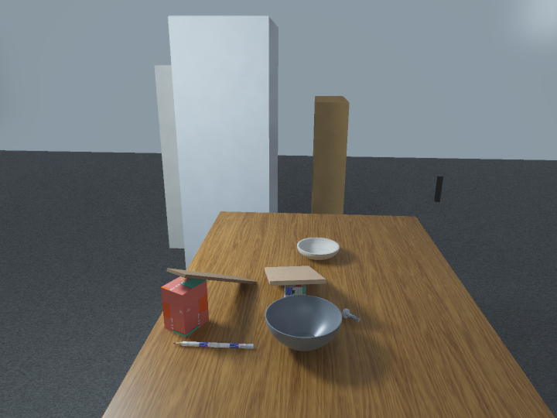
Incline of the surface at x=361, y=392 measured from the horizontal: 0°
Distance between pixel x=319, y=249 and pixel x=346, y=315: 32.3 centimeters
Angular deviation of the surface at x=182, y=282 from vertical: 90°
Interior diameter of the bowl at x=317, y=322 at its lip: 13.4 centimeters
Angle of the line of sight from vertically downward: 71°
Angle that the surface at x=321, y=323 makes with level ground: 45°
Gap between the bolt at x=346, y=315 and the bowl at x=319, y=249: 22.6 centimeters
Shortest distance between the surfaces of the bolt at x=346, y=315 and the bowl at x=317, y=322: 5.7 centimeters
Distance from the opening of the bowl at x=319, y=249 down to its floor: 3.0 centimeters
